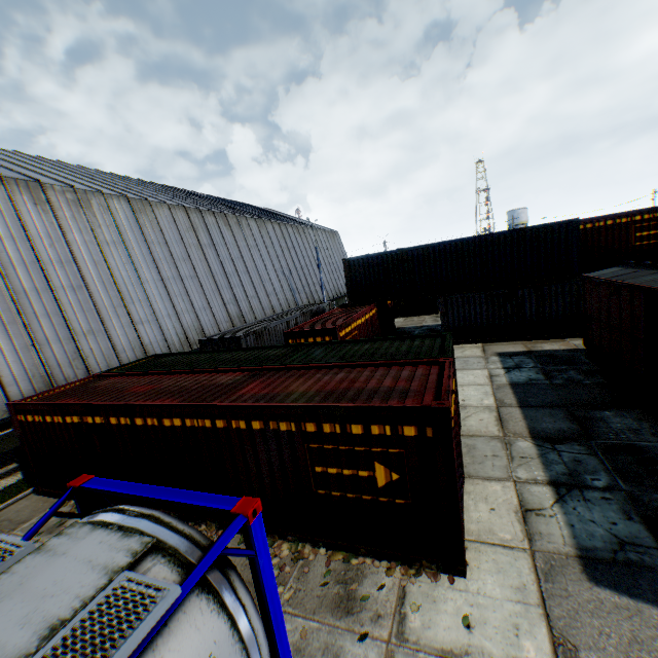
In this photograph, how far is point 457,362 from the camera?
16.2 m

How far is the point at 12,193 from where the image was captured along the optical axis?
552 inches

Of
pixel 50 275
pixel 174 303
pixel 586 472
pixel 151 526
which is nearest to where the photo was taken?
pixel 151 526

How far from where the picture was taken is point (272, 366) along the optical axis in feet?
29.6

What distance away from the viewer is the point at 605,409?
9852mm

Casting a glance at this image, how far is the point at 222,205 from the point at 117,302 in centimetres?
2026

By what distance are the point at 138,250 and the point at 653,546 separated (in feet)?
73.5

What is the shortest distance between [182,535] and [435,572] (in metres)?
4.44

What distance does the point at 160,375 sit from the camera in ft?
34.6

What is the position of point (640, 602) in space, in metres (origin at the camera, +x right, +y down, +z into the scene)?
(4.43, 3.90, 4.69)

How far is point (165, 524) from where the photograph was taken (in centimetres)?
353

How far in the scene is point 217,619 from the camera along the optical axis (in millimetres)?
3072

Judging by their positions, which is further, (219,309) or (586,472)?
(219,309)

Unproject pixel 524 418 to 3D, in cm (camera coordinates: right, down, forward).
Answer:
(598, 275, 1005)

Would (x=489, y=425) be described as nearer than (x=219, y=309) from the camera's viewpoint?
Yes

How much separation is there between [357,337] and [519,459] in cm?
935

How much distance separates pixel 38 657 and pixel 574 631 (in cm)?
606

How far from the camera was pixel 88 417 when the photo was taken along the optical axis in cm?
842

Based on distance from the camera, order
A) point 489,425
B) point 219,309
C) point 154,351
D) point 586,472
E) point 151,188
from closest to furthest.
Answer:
point 586,472, point 489,425, point 154,351, point 219,309, point 151,188

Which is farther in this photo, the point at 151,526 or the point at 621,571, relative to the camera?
the point at 621,571

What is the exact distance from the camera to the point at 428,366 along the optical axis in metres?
7.38

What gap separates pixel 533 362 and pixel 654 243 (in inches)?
401

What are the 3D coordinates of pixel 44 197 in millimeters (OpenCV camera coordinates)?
(-13055, -6020, 15109)
